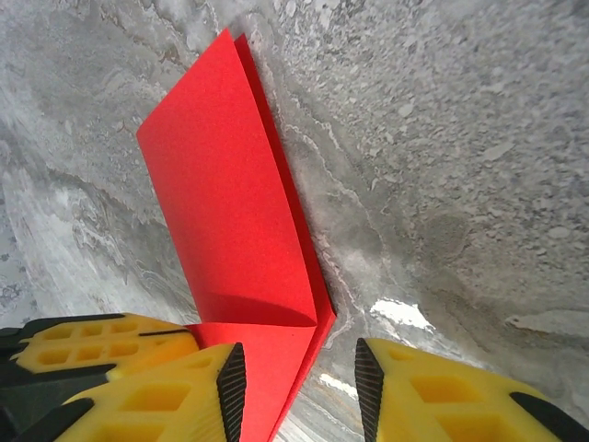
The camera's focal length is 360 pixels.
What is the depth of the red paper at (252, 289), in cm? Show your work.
Real size ≈ 13.8 cm
Opposite edges: (186, 73), (289, 406)
Size in pixels = √((289 - 186)² + (406 - 73)²) = 349 px
Depth = focal length · real size / size in pixels = 360 · 13.8 / 349 = 14.2 cm
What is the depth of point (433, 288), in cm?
9.5
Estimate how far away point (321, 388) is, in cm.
13.8
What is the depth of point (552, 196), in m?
0.072
